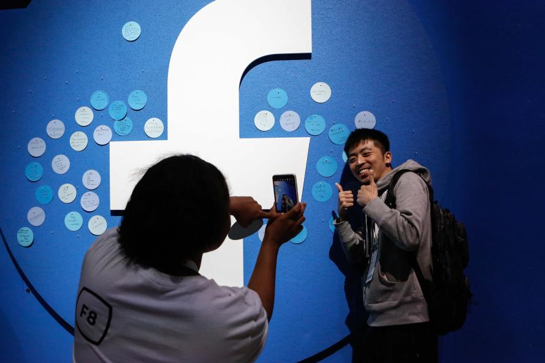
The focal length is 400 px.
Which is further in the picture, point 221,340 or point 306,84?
point 306,84

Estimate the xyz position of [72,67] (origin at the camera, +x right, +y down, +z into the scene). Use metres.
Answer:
(-1.06, -0.60, 2.14)

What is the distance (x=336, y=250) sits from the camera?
192 cm

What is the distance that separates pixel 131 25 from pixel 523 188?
2.10 meters

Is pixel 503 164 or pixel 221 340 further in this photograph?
pixel 503 164

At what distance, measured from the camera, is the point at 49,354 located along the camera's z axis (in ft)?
7.05

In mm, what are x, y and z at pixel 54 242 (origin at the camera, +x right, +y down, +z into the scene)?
(-1153, 322, 2135)

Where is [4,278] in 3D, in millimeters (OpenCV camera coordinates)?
(-1481, 536, 2230)

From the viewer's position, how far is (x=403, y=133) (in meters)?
1.89

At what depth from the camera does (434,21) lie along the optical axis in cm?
192

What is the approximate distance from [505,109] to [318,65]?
0.92 metres

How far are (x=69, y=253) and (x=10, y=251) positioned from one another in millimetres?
393

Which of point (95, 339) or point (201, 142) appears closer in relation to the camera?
point (95, 339)

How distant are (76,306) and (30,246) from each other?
1.56 m

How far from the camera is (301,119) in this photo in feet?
6.40

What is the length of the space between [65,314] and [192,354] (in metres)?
1.68

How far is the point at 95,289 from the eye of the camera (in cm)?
81

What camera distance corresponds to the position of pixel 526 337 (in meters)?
1.85

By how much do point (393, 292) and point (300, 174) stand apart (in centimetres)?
69

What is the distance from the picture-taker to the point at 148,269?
805 millimetres

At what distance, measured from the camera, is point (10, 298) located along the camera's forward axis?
2.22 m
